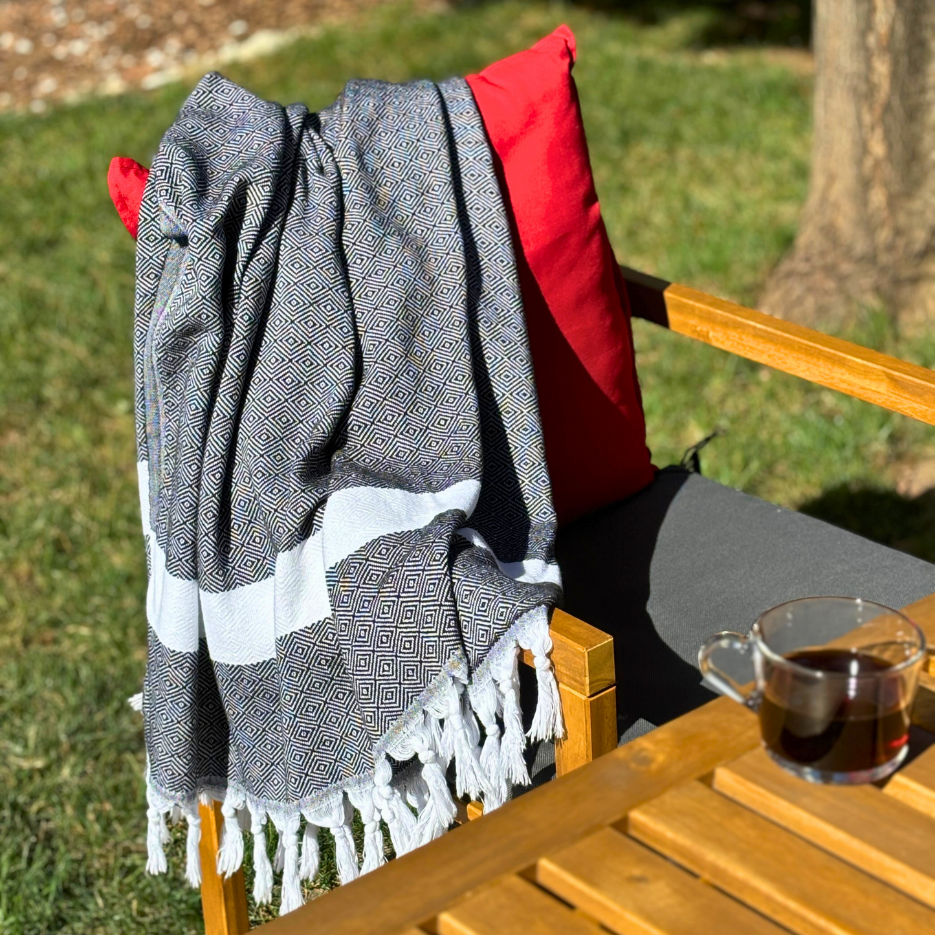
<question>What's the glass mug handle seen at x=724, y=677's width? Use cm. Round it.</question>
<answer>3 cm wide.</answer>
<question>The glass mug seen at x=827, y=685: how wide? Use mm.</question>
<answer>About 107 mm.</answer>
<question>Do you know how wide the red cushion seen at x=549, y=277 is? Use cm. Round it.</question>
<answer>Approximately 39 cm.</answer>
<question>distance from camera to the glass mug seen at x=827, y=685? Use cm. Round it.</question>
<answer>Roughly 115 cm from the viewpoint.</answer>
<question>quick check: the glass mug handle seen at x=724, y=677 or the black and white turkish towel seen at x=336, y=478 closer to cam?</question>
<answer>That would be the glass mug handle.</answer>
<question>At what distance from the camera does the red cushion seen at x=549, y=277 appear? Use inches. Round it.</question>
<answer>The red cushion seen at x=549, y=277 sits about 67 in away.</answer>
